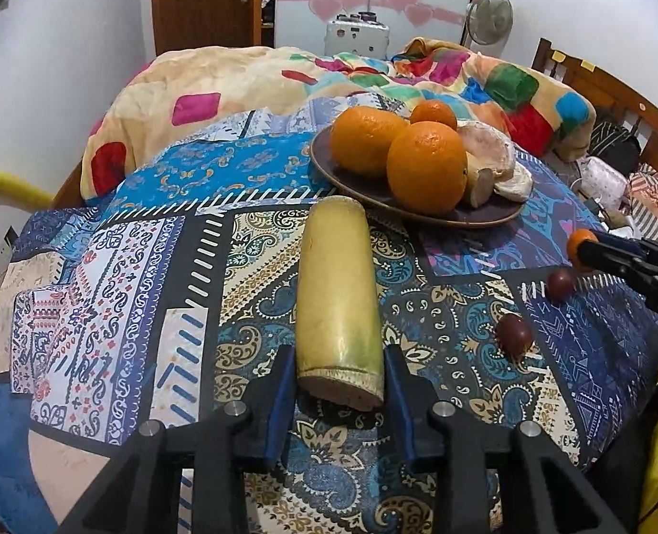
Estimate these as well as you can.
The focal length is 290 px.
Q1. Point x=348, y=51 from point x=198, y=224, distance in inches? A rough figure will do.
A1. 66

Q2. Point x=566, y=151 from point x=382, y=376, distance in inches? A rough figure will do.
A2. 35

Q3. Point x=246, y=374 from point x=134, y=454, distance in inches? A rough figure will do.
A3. 3

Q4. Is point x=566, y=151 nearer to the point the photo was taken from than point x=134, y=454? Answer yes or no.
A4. no

